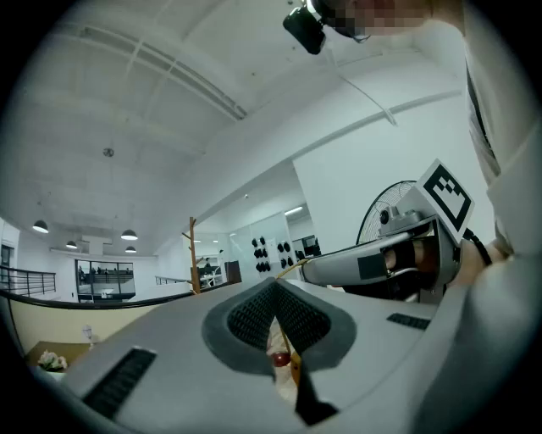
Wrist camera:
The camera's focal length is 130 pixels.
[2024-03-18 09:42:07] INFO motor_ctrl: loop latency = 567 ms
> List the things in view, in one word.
Lamps, wheel, flowers, windows, railing, marker, gripper
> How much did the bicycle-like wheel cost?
I can't tell the wheel's price from the photo.
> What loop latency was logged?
The logged loop latency was 567 ms.
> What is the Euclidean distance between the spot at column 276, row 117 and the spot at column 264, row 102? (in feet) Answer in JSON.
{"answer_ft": 2}
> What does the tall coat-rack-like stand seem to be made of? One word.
Wood
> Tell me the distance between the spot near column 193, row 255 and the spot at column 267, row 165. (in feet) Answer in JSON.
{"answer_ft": 4}
